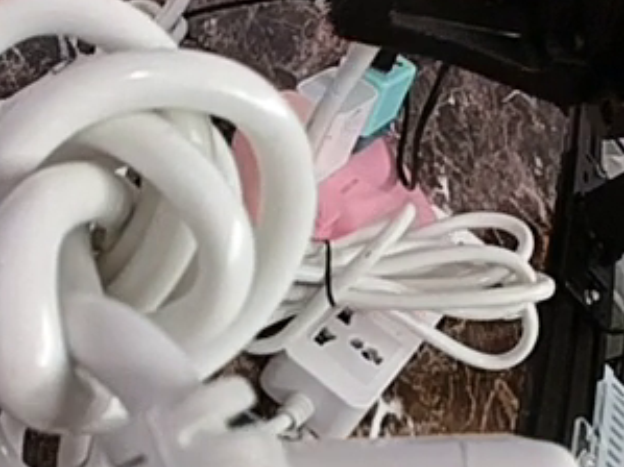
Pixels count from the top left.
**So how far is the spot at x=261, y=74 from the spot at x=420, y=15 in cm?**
24.4

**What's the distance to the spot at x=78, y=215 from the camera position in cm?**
7.2

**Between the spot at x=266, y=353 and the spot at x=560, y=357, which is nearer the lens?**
spot at x=266, y=353

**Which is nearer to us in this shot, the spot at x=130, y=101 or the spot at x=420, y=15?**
spot at x=130, y=101

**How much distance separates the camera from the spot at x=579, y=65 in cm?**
19.0

